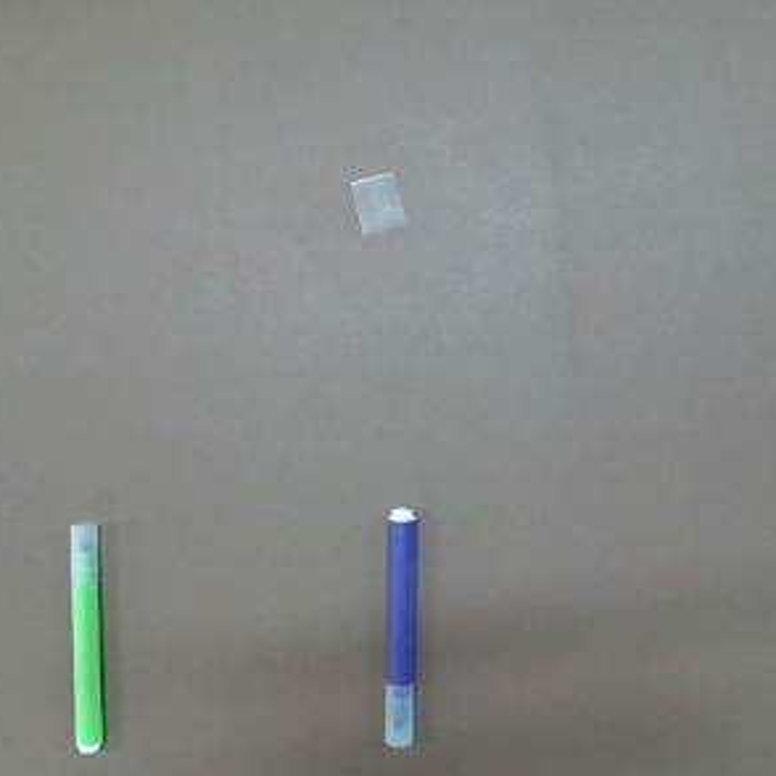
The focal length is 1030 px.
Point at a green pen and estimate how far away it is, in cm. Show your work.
Pixel: (85, 634)
Endpoints: (85, 523), (90, 753)
Span in the image = sqrt((90 - 85)^2 + (753 - 523)^2) = 230 px
True span: about 13.2 cm
Depth = focal length * true span / span in the image = 1030 * 13.2 / 230 = 59.1 cm
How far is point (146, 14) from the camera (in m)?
0.54
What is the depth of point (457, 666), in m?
0.56
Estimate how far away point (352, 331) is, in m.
0.55
